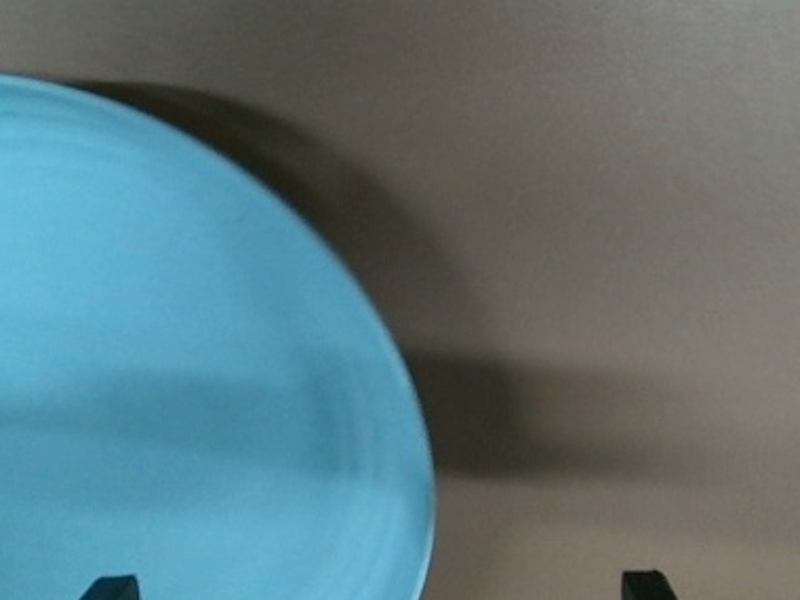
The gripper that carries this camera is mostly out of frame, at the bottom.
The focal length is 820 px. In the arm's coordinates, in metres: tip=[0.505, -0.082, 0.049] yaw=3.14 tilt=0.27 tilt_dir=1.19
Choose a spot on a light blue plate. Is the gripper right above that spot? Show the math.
Light blue plate: at (66, 358)
Spot straight below the gripper: (409, 472)
Gap right in the picture: about -0.087 m
Gap up in the picture: about 0.025 m
Picture right, in the arm's axes = (cos(yaw), sin(yaw)) = (cos(3.14), sin(3.14)) = (-1.000, 0.002)
Picture up, in the arm's axes = (-sin(yaw), cos(yaw)) = (-0.002, -1.000)
Move = gap right * picture right + gap up * picture up = -0.087 * (-1.000, 0.002) + 0.025 * (-0.002, -1.000) = (0.087, -0.025) m
Target = tip + move = (0.505, -0.082) + (0.087, -0.025) = (0.592, -0.107) m
Length of the move = sqrt(0.087^2 + (-0.025)^2) = 0.091 m
Lined up (within 0.02 m)? 0.091 >= 0.02, so no
